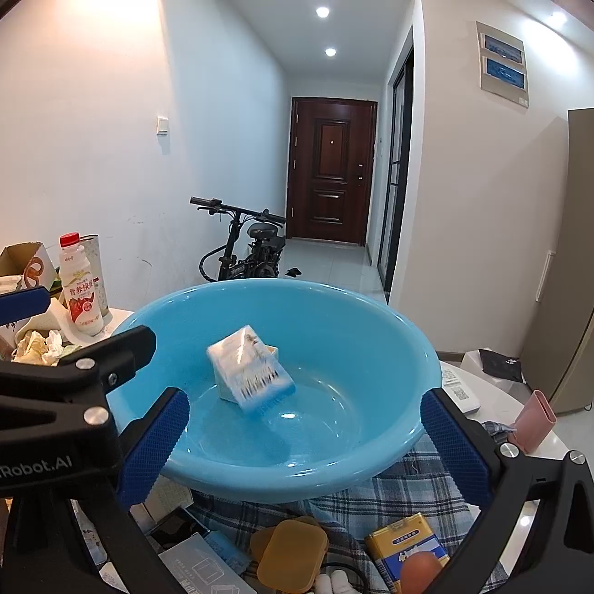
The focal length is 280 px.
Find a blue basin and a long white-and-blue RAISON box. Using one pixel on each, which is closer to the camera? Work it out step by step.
Blue basin: at (328, 475), depth ≈ 12.1 cm
Long white-and-blue RAISON box: at (255, 370), depth ≈ 26.5 cm
Depths: 12.1 < 26.5
Closer: blue basin
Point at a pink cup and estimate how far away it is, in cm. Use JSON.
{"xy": [533, 421], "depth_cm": 23.6}
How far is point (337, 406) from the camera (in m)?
0.318
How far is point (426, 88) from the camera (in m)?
0.967
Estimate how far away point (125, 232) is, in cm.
100.6
